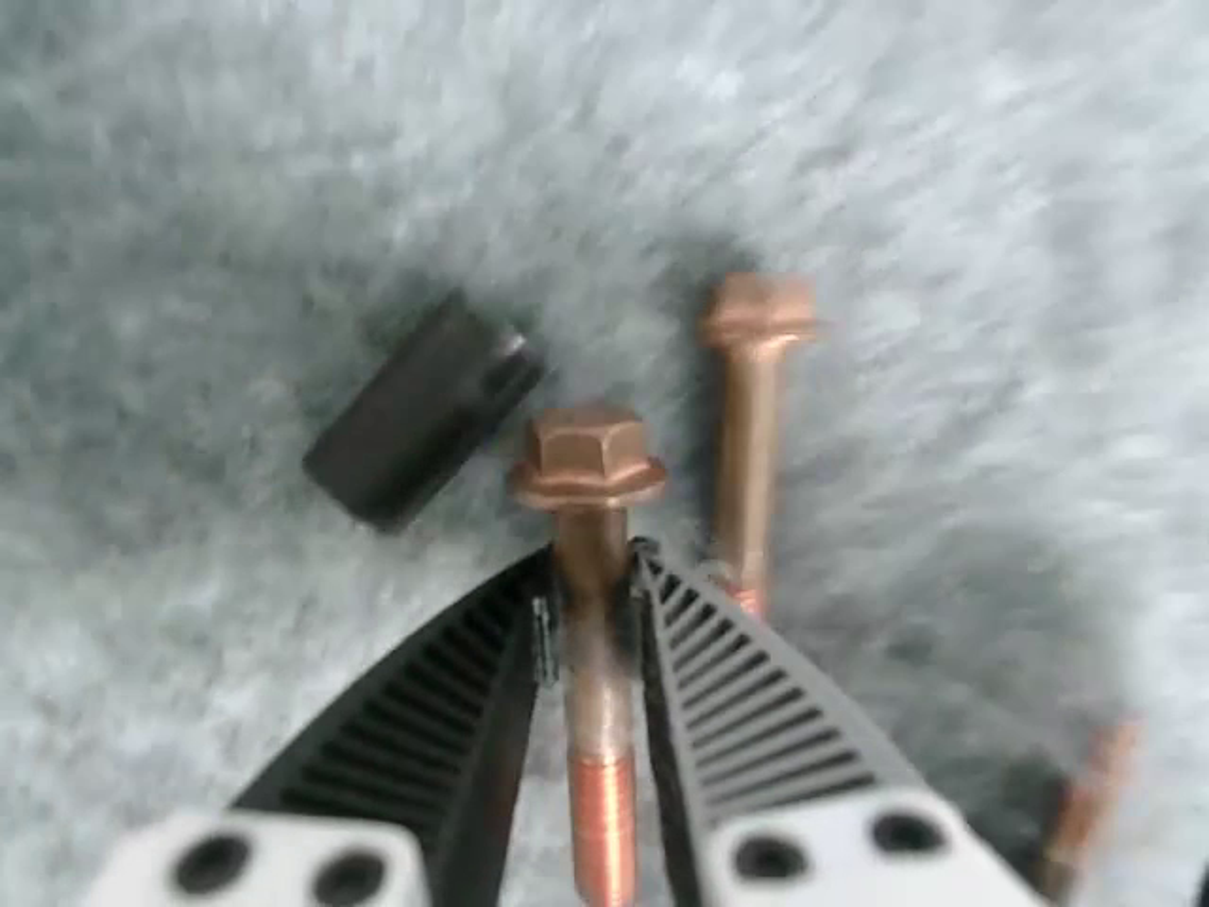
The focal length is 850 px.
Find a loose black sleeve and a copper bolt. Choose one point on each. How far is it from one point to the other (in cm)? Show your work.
Loose black sleeve: at (420, 409), depth ≈ 11.5 cm
Copper bolt: at (584, 463), depth ≈ 11.4 cm
Difference across the image ≈ 2.3 cm
Depth difference = 11.5 - 11.4 = 0.1 cm
Distance = √(difference across the image² + depth difference²) = √(2.3² + 0.1²) = 2.3 cm
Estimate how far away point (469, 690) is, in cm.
10.1
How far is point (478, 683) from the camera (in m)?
0.103
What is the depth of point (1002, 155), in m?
0.133
